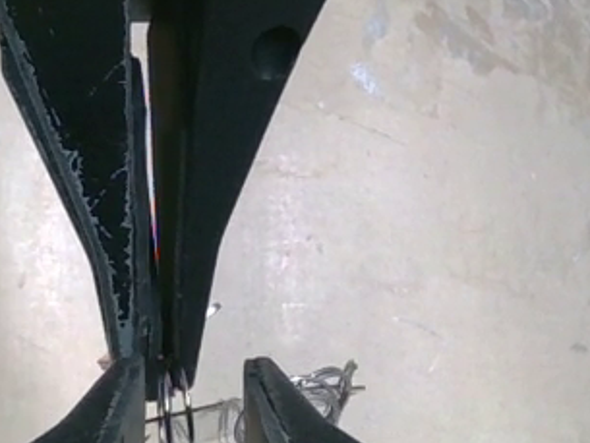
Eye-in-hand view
Am I right that point (x=221, y=157) is closer to the camera than point (x=558, y=403), or not? Yes or no?

yes

Now find how far point (x=66, y=322) is from point (x=558, y=403).

Looks like 266 millimetres.

Need the camera-distance difference: point (x=295, y=97) minus point (x=130, y=320).

318 millimetres more distance.

Where along the depth axis is point (x=66, y=322), counting from the camera?

That's 386 millimetres.

Along the viewing direction, how far away is point (x=382, y=225)?

Maybe 465 millimetres.

What is the distance between the camera and point (x=260, y=134)?

135 millimetres or so.

